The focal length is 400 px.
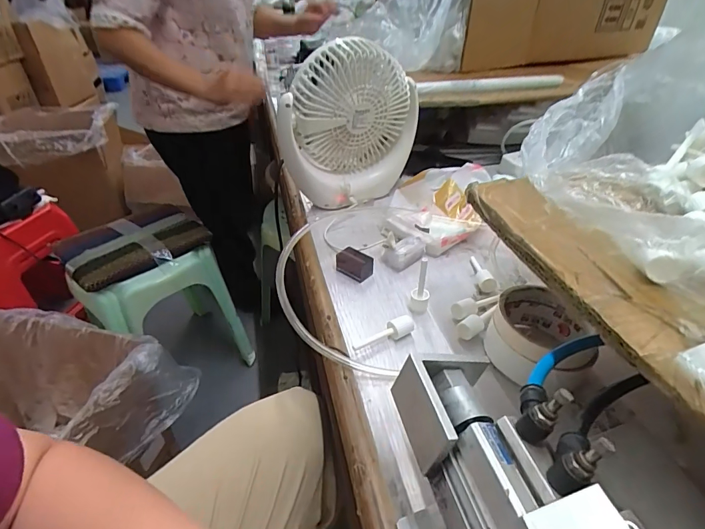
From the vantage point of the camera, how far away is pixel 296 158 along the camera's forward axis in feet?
1.820

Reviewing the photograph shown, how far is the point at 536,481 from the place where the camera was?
0.192 meters

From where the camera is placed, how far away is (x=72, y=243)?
3.335 ft

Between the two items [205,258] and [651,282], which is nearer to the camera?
[651,282]

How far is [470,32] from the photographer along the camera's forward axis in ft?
2.370

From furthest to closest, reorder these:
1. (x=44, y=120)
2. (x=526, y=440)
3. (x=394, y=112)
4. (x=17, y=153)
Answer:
1. (x=44, y=120)
2. (x=17, y=153)
3. (x=394, y=112)
4. (x=526, y=440)

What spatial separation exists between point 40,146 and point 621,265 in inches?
77.12

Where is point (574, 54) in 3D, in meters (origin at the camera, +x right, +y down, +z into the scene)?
(0.469, -0.445, 0.857)

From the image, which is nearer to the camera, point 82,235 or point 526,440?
point 526,440

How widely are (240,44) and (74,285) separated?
665mm

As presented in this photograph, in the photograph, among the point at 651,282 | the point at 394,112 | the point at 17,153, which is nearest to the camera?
the point at 651,282

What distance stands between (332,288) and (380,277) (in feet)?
0.191

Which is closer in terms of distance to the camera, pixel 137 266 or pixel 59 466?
pixel 59 466

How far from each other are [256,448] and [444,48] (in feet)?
2.301

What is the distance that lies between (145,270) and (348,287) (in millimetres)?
687

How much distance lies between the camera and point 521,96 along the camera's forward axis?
2.243 feet

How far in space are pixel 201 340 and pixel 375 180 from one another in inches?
46.32

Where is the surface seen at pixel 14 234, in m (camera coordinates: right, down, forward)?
(-0.888, -0.078, 1.064)

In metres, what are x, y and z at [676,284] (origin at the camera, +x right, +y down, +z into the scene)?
(0.183, 0.011, 0.229)

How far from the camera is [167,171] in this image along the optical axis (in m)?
1.697

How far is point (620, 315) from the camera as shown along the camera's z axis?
0.216m

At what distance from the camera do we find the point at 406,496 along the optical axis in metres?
0.278

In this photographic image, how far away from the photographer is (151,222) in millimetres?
1053
